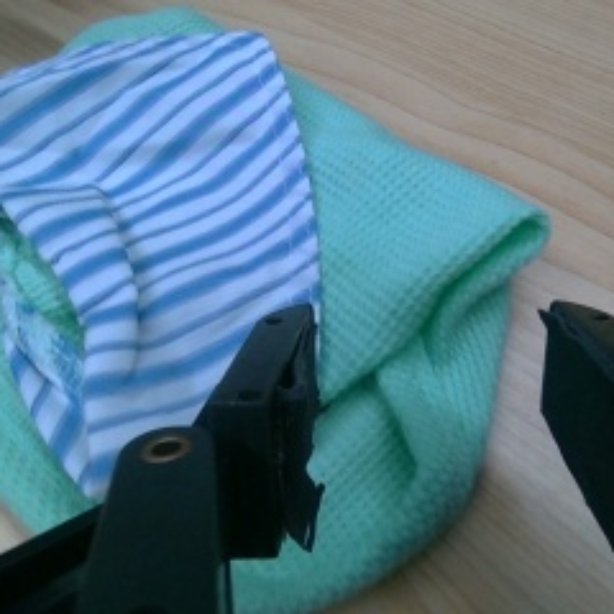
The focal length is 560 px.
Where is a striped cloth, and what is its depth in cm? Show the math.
Pixel: (106, 172)
Opposite edges: (4, 300), (290, 116)
Size in pixels = √((290 - 4)² + (300 - 116)²) = 340 px
Real size ≈ 8.1 cm
Distance from the camera = focal length × real size / size in pixels = 560 × 8.1 / 340 = 13.3 cm
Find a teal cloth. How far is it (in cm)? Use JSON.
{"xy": [428, 236], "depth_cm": 13.6}
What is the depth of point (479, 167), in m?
0.172
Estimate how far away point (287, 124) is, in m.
0.149
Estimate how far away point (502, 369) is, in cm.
13.8
